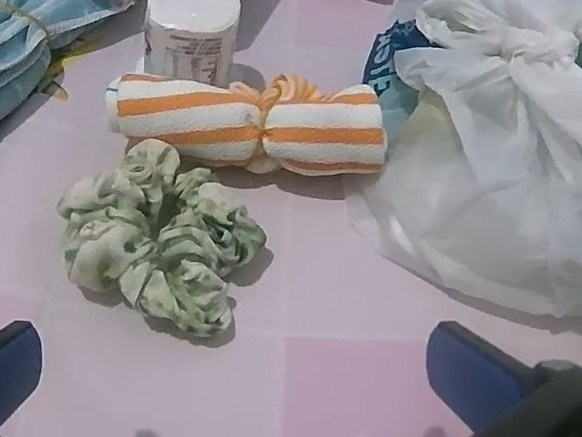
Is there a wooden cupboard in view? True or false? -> False
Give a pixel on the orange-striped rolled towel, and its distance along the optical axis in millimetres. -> column 247, row 123, 262 mm
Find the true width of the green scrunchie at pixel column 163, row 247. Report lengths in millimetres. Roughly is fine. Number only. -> 75
